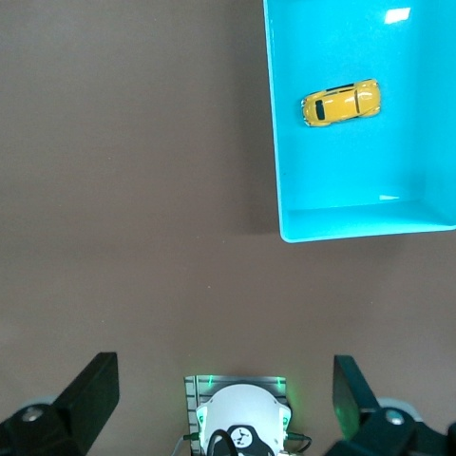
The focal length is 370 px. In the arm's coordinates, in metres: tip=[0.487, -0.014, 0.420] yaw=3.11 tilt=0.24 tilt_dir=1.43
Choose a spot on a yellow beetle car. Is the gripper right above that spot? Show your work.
Yellow beetle car: at (328, 106)
Going straight down, the gripper lands at: (250, 173)
Offset right in the image ~ 0.107 m
Offset up in the image ~ 0.097 m
Image right, in the arm's axes = (cos(yaw), sin(yaw)) = (cos(3.11), sin(3.11)) = (-1.000, 0.032)
Image up, in the arm's axes = (-sin(yaw), cos(yaw)) = (-0.032, -1.000)
Move = offset right * image right + offset up * image up = 0.107 * (-1.000, 0.032) + 0.097 * (-0.032, -1.000) = (-0.110, -0.094) m
Goal = tip + move = (0.487, -0.014) + (-0.110, -0.094) = (0.377, -0.108) m
Length of the move = sqrt((-0.110)**2 + (-0.094)**2) = 0.145 m
Lined up (within 0.02 m)? 0.145 >= 0.02, so no
